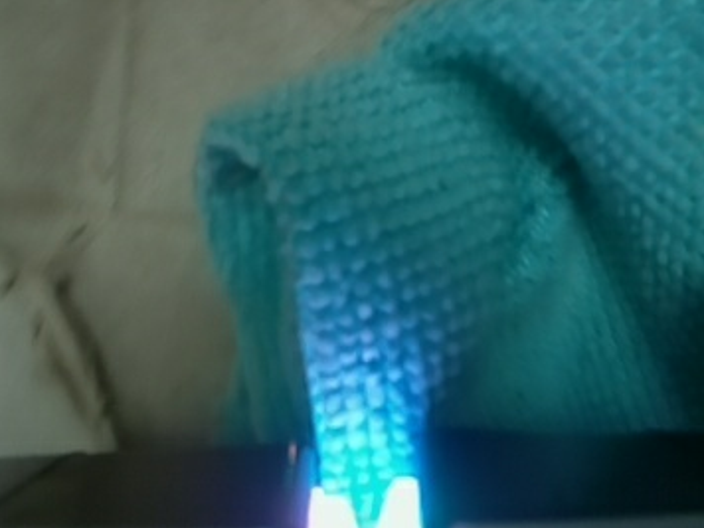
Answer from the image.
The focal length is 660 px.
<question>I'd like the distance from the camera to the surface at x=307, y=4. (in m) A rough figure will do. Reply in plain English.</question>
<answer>Somewhere near 0.08 m.</answer>
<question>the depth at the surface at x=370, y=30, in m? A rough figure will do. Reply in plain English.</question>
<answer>I'd estimate 0.08 m.</answer>
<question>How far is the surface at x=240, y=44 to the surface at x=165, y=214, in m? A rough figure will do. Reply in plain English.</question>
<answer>0.02 m</answer>
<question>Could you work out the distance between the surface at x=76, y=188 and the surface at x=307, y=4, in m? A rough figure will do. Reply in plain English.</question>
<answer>My estimate is 0.04 m.</answer>
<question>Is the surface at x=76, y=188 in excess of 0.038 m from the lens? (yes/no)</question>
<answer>Yes.</answer>
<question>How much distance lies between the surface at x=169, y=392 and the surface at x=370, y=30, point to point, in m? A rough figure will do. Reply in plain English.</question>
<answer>They're about 0.05 m apart.</answer>
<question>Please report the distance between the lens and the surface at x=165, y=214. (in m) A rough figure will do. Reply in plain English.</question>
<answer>Roughly 0.08 m from the viewpoint.</answer>
